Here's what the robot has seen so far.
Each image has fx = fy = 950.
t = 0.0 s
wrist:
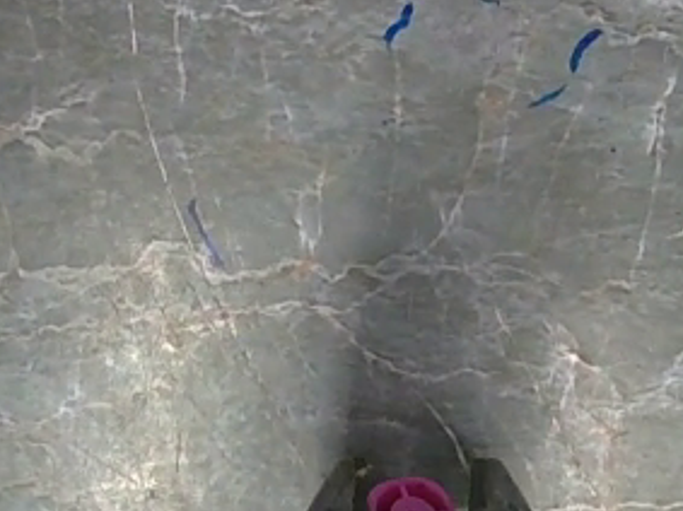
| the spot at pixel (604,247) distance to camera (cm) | 14 |
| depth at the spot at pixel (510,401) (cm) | 15 |
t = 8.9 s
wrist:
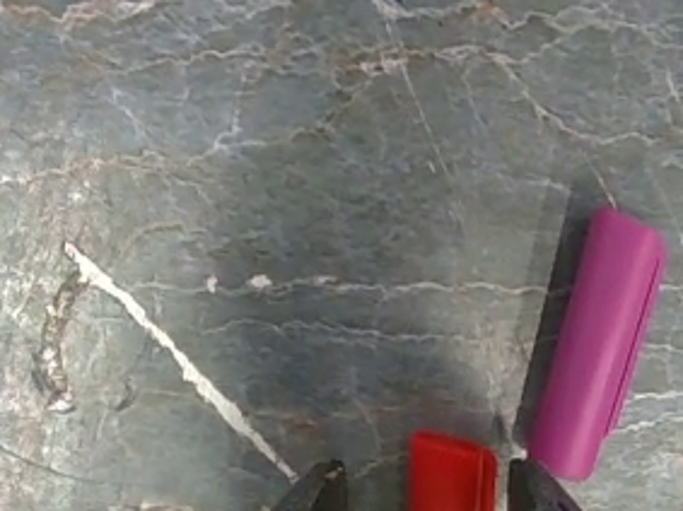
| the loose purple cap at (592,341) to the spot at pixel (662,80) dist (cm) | 4 |
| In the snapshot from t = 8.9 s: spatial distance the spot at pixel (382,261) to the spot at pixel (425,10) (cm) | 4 |
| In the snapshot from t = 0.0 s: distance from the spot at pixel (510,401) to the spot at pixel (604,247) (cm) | 3 |
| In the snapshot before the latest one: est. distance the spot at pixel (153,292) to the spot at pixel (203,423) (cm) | 2 |
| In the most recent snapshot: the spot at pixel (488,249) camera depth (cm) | 15 |
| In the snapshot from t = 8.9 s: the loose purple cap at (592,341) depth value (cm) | 14 |
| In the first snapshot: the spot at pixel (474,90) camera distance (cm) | 14 |
